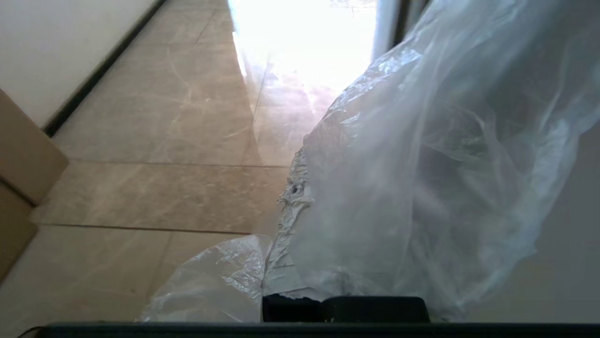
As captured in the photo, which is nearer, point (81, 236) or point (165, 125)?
point (81, 236)

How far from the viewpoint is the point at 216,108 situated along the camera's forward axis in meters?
1.220

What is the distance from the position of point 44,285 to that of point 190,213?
39.5 cm

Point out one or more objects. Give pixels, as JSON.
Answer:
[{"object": "trash bag", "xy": [422, 164]}]

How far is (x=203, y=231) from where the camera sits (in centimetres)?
86.2

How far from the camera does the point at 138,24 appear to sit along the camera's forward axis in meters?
1.673

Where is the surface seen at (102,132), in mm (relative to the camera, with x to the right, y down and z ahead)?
(-760, -145, 1154)

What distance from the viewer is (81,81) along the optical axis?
1.294 metres

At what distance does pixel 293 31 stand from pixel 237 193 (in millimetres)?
1069

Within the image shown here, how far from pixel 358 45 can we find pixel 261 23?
58.1 cm

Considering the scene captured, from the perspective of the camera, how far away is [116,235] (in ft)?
2.834

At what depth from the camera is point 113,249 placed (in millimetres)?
838

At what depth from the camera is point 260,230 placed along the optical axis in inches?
33.57

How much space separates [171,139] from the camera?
1111 mm

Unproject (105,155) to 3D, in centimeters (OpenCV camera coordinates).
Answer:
(-69.7, -5.2, 107.4)

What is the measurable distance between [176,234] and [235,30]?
1224mm

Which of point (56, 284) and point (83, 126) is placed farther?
point (83, 126)

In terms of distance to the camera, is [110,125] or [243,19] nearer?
[110,125]
